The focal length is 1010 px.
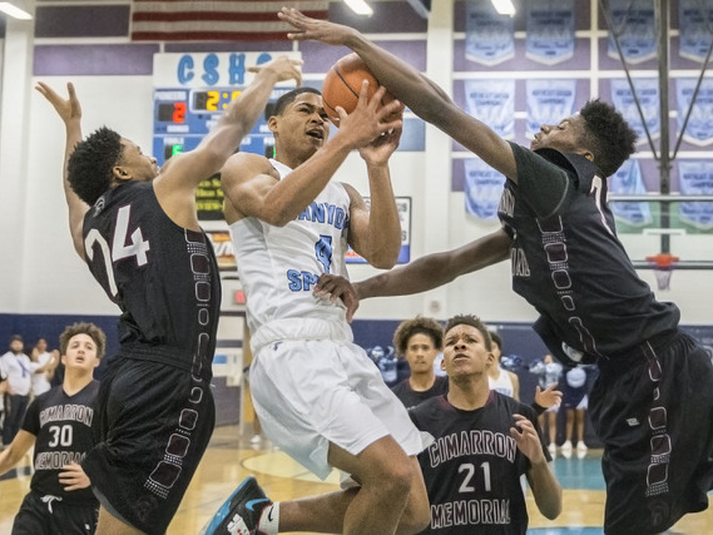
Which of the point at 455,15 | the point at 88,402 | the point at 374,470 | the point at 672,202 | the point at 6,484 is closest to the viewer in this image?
the point at 374,470

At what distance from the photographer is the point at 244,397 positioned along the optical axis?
1786 centimetres

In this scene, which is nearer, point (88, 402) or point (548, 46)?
point (88, 402)

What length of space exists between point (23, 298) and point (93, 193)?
15.0 meters

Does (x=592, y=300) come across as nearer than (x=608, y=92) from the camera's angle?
Yes

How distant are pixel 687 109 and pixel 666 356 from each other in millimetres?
13871

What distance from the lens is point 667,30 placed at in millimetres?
15087

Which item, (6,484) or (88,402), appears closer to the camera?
(88,402)

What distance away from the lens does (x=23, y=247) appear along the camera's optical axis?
61.5ft

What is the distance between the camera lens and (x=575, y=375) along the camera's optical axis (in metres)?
15.8

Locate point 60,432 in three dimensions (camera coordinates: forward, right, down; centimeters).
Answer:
(596, -175, 98)

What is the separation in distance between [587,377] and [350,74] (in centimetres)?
1242

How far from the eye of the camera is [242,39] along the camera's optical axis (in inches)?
664

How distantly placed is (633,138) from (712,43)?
13.0 metres

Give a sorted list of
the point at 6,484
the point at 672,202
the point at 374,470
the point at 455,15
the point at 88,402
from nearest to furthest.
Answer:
the point at 374,470, the point at 88,402, the point at 6,484, the point at 672,202, the point at 455,15

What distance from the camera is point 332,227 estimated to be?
4.47 metres

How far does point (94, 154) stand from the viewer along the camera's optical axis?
14.8ft

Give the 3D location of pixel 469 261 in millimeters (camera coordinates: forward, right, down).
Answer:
(4726, 528, -29)

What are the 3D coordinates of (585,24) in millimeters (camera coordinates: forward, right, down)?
(17543, 3983, -4223)

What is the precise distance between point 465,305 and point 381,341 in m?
1.58

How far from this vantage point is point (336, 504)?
426cm

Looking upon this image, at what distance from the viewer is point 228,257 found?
17579 mm

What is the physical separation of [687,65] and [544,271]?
14330 millimetres
